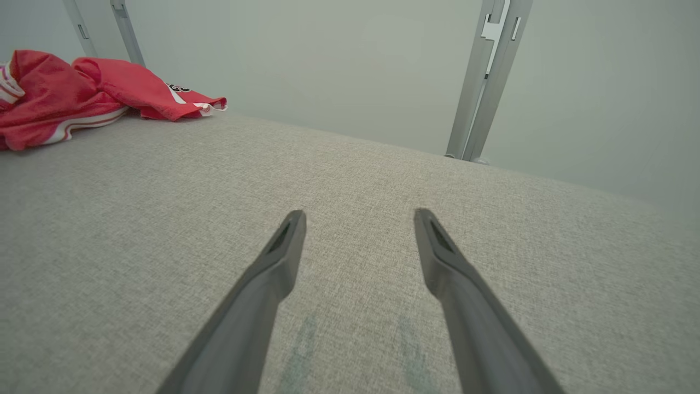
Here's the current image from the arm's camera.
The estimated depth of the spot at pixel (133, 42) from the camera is 80.9 cm.
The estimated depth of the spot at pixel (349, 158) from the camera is 29.2 cm.
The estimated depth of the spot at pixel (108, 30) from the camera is 75.7 cm.
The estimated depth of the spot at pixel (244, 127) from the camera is 36.3 cm.
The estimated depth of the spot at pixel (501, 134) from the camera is 54.8 cm.
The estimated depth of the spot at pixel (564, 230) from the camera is 20.6 cm.
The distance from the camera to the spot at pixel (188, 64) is 77.2 cm.
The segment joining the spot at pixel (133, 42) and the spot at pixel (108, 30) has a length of 6.7 cm.
